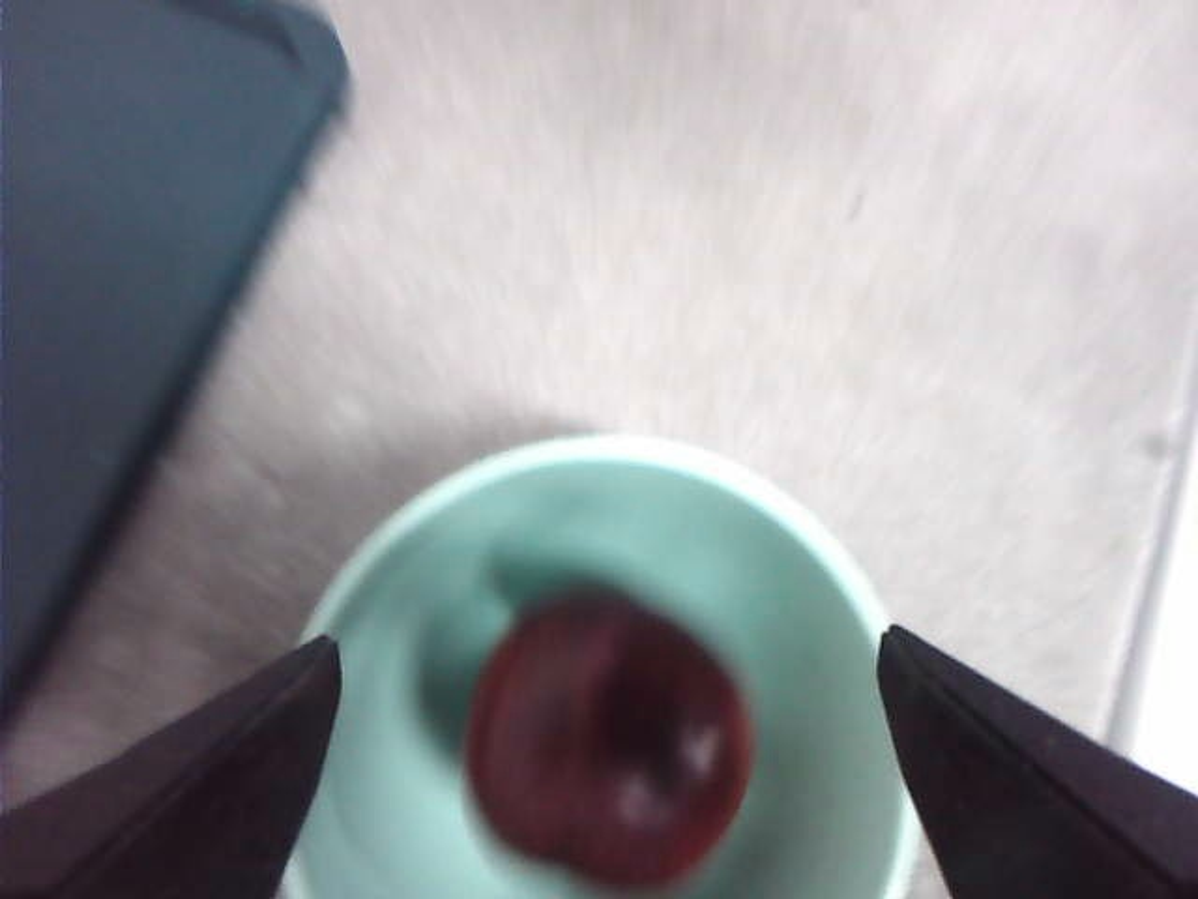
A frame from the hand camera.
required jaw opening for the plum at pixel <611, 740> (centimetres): 5.7
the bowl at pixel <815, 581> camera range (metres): 0.173
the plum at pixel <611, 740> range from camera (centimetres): 15.7
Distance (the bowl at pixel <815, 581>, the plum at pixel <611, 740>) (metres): 0.052
